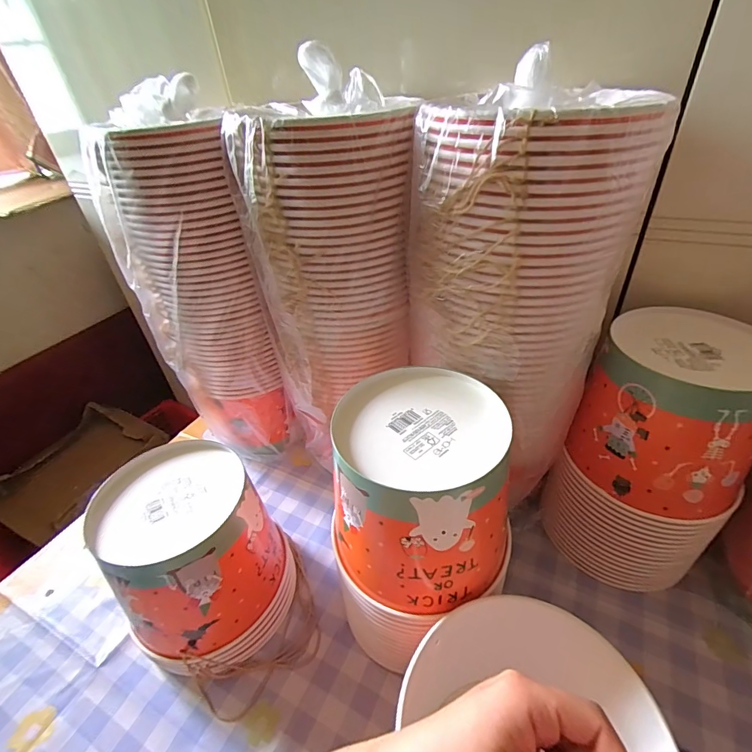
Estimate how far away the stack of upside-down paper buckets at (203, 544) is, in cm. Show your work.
Endpoints: (140, 454), (249, 659)
Actual size ≈ 22.7 cm
Apparent size = √((249 − 140)² + (659 − 454)²) = 232 px
Focal length ≈ 400 px
Distance = focal length × actual size ÷ apparent size = 400 × 22.7 ÷ 232 = 39.1 cm
